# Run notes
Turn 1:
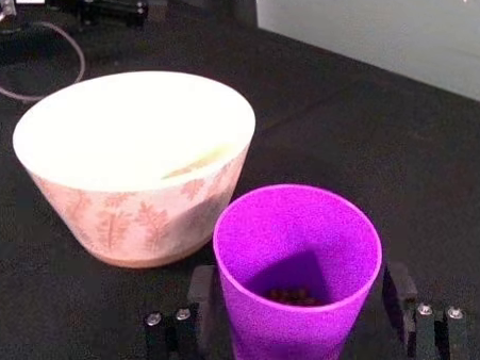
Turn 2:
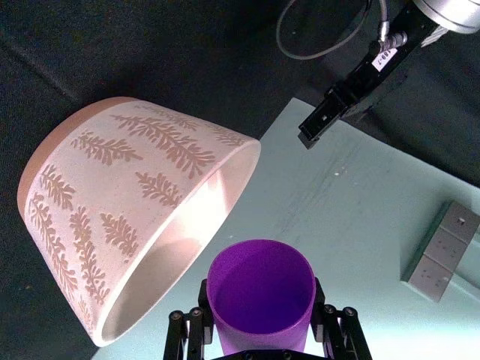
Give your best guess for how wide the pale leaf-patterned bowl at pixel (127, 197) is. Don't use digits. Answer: Ninety-seven millimetres.
